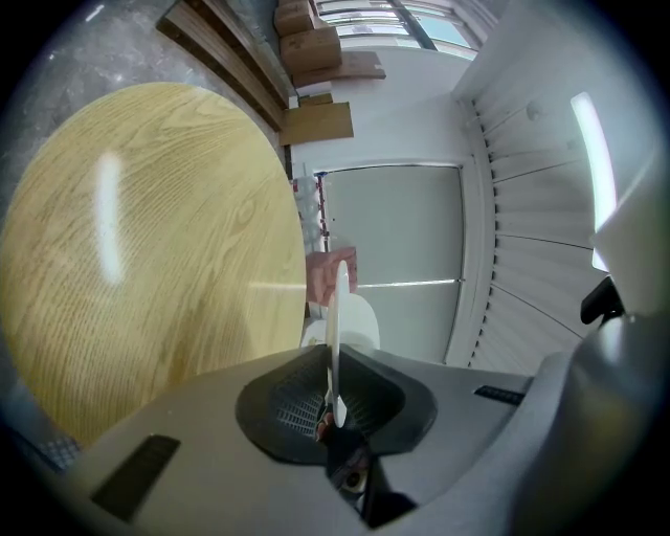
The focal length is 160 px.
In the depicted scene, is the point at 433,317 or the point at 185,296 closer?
the point at 185,296

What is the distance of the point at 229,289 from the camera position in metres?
0.196

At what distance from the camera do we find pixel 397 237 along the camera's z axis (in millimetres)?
2059

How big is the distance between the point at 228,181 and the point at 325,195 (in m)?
2.040

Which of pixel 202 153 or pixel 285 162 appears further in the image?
pixel 285 162

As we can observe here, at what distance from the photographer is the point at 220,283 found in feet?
0.588

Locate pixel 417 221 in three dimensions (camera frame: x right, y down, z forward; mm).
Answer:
(1178, -655, 1979)

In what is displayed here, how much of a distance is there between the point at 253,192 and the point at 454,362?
352.4cm

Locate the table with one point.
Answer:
[147,241]

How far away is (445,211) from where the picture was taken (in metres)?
1.890

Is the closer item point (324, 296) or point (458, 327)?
point (324, 296)

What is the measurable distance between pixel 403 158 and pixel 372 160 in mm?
410

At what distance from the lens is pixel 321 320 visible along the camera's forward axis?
207.6 centimetres

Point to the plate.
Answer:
[337,315]

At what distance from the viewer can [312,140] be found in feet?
5.660

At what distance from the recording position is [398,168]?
6.119ft

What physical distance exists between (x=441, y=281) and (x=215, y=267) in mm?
2632

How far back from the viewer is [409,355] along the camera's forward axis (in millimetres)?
2404

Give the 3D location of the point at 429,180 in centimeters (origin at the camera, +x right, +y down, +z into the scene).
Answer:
(136.9, -123.6, 183.6)
